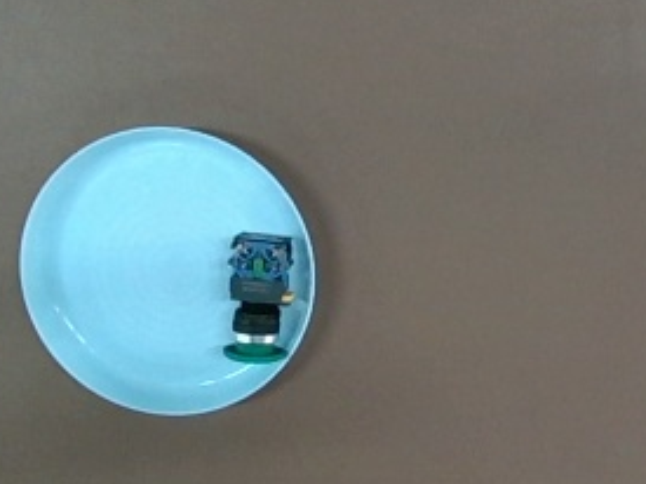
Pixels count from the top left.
Q1. I'd like the distance from the camera to point [43, 24].
a) 0.376 m
b) 0.594 m
A1. b

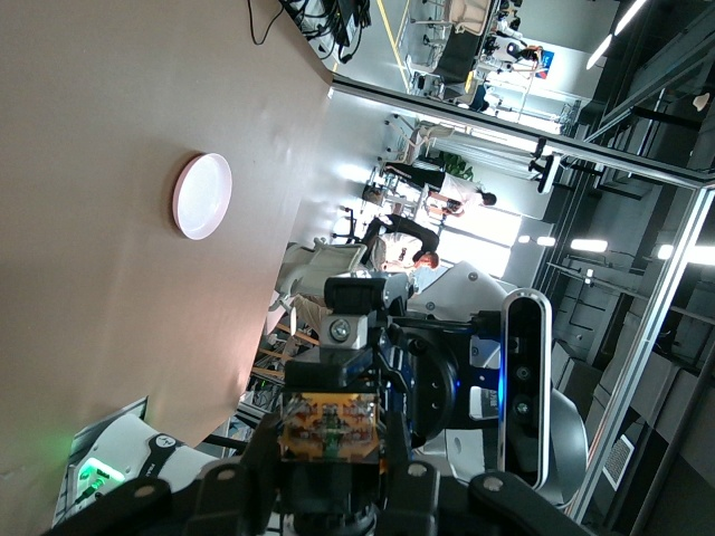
Q2. I'd like the distance from the camera to point [199, 214].
a) 0.919 m
b) 3.434 m
c) 1.426 m
d) 2.213 m
A2. a

